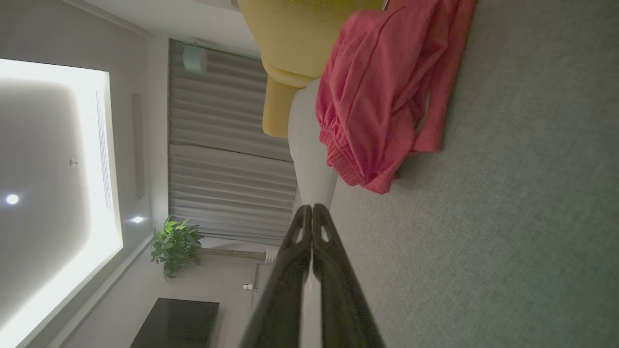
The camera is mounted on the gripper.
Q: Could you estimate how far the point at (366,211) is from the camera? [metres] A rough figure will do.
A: about 0.28 metres
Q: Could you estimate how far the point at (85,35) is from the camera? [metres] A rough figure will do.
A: about 2.16 metres
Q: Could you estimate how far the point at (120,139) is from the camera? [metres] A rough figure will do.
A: about 2.98 metres
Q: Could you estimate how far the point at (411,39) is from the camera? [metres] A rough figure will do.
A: about 0.16 metres
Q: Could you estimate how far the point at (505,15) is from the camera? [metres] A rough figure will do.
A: about 0.14 metres
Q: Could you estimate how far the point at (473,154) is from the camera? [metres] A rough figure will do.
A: about 0.15 metres
